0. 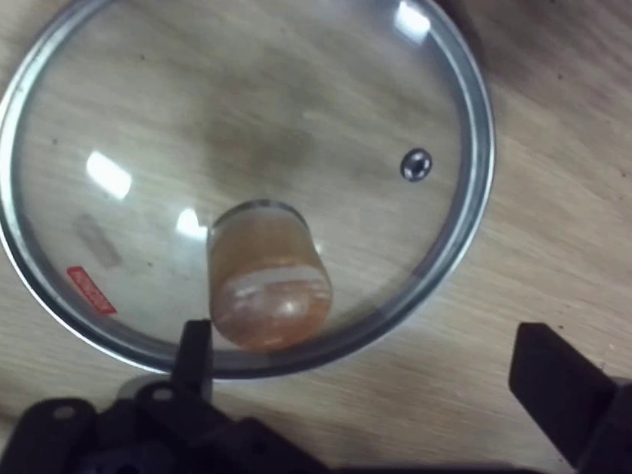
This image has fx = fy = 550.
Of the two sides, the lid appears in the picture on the left.
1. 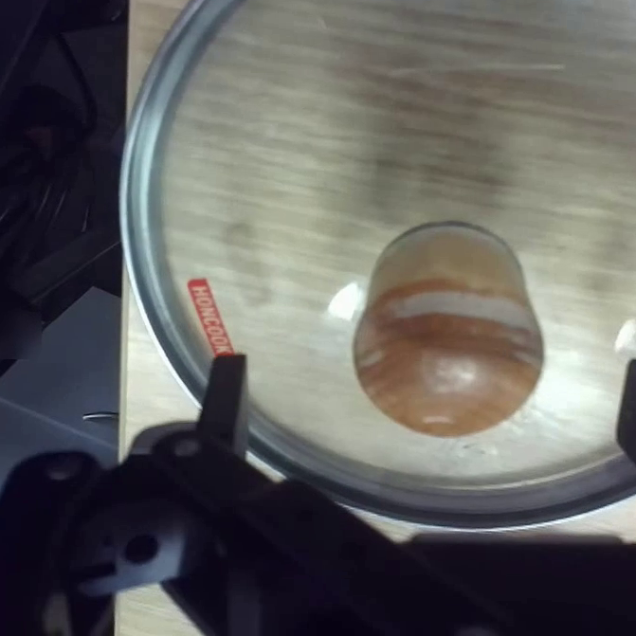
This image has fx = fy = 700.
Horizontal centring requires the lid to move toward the left.
